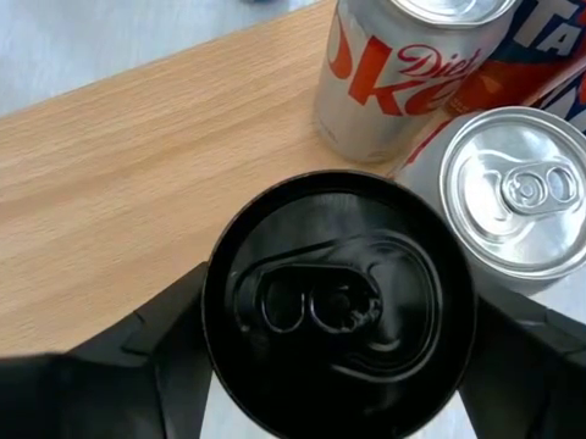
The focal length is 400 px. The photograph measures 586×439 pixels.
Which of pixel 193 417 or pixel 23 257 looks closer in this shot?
pixel 193 417

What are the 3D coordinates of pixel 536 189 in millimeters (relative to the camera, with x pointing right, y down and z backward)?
(74, -9, -120)

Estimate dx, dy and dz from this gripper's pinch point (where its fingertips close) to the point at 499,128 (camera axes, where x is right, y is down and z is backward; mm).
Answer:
(57, -47, -17)

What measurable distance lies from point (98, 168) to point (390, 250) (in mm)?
205

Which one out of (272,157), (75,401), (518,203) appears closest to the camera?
(75,401)

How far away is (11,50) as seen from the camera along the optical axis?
11.46 inches

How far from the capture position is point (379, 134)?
20.1 cm

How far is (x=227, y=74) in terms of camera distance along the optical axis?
0.248m

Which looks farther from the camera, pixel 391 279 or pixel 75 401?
pixel 391 279

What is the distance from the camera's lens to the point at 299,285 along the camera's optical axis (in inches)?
3.13

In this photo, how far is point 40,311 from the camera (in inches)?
8.55

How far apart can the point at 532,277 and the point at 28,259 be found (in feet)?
0.801

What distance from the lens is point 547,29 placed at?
0.545 ft

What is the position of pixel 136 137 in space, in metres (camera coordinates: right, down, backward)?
(-0.095, -0.050, -0.237)

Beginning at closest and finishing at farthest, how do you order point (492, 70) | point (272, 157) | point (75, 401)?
point (75, 401)
point (492, 70)
point (272, 157)

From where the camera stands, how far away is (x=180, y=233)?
0.228 metres

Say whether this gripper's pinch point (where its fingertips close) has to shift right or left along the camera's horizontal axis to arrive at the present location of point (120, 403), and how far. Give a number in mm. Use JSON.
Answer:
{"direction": "left", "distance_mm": 33}

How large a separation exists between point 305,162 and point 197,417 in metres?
0.176

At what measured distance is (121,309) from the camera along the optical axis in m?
0.219

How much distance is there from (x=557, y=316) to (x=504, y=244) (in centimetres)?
4.9

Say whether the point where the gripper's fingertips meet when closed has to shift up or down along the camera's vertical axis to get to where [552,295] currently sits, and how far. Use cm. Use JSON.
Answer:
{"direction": "down", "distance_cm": 3.5}

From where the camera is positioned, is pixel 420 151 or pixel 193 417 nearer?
pixel 193 417

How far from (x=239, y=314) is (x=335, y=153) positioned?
0.575 feet

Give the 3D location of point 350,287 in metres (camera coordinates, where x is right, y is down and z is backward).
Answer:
(0.012, 0.014, -0.080)

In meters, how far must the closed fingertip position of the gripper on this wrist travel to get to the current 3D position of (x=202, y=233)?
0.135

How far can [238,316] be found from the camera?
79 mm

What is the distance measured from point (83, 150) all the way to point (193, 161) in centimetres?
6.6
